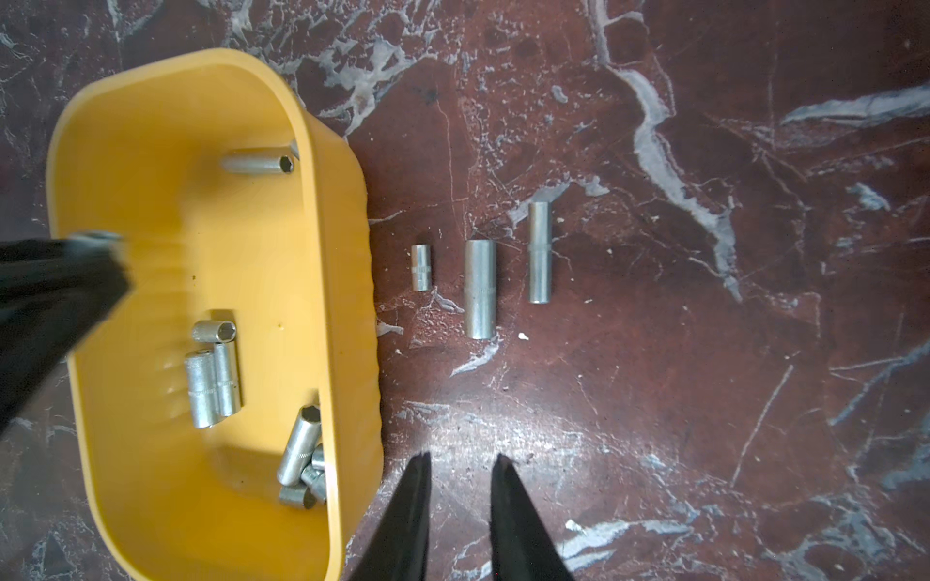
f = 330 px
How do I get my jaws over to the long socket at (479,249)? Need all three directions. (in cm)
1.0cm right, 3.0cm up, 9.4cm forward.
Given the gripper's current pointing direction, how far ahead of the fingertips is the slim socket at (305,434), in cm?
7.8cm.
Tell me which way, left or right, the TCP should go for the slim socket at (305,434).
Left.
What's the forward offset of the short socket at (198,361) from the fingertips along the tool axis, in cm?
11.1cm.
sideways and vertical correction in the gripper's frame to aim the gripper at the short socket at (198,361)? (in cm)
17.5cm left, 5.3cm down.
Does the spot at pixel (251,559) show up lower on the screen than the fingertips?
Yes.
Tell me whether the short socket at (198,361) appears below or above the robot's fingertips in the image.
Above.
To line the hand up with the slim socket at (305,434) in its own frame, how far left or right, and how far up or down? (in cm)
9.5cm left, 7.7cm down.
